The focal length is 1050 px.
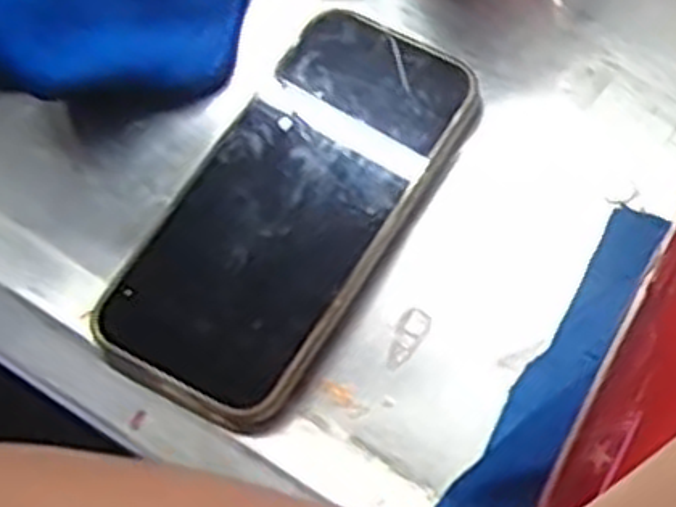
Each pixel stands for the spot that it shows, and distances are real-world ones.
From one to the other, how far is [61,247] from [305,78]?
0.111m

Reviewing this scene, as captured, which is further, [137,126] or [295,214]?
[137,126]

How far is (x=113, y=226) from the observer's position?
440 millimetres

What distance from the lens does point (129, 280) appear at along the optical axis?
0.411 metres

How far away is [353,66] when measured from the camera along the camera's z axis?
1.405 feet

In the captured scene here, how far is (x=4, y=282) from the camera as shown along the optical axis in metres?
0.431

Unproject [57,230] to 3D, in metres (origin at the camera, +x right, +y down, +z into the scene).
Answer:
(-0.101, -0.008, 0.447)

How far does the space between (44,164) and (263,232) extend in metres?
0.103

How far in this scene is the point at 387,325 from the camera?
0.398 metres

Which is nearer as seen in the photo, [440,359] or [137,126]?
[440,359]

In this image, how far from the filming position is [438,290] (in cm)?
40.7

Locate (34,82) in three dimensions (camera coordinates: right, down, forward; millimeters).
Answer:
(-106, -63, 440)

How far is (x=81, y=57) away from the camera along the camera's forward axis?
438 mm

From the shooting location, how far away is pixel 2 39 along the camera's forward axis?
17.46 inches

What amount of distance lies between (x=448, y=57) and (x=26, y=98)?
165 mm

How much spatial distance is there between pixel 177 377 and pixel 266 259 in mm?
51

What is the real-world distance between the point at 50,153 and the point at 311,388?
147 millimetres

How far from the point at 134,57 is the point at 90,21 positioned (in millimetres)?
25

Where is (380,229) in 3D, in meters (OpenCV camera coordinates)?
(0.017, -0.009, 0.398)

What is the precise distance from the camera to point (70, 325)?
422 millimetres
